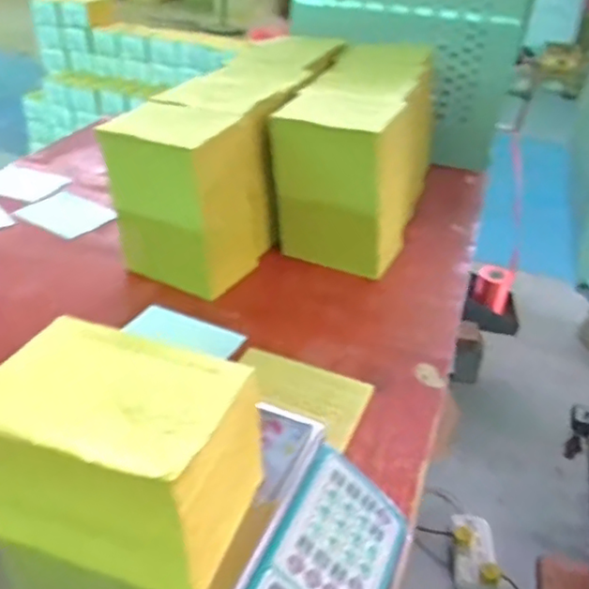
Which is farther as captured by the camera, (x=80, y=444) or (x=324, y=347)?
(x=324, y=347)

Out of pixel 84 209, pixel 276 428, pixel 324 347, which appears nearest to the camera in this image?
pixel 276 428

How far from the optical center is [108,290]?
878mm

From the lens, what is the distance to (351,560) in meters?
0.50

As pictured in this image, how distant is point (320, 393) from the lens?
70.4cm

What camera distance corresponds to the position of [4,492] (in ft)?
1.34

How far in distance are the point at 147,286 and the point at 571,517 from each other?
4.347ft

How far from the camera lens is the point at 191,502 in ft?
1.22

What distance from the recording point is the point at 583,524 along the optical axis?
1597 mm

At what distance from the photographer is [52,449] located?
0.37m

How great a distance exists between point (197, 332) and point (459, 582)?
102.8 cm

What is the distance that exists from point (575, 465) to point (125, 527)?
1565 millimetres

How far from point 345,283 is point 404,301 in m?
0.09

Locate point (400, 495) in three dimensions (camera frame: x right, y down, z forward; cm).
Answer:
(10.4, 19.9, 61.7)

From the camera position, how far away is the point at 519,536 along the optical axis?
163.3 cm

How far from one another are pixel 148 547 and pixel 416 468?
33.0 centimetres

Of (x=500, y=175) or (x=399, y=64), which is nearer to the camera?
(x=399, y=64)

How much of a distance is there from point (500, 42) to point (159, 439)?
3.471ft

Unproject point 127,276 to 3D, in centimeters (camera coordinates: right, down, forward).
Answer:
(-24.0, -2.6, 89.4)

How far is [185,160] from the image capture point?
2.503ft

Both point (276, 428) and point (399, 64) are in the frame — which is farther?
point (399, 64)

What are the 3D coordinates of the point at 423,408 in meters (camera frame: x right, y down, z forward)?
(0.148, 0.131, 0.718)

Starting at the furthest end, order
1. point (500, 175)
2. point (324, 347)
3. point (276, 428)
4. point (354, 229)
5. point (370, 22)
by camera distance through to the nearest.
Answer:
point (500, 175), point (370, 22), point (354, 229), point (324, 347), point (276, 428)
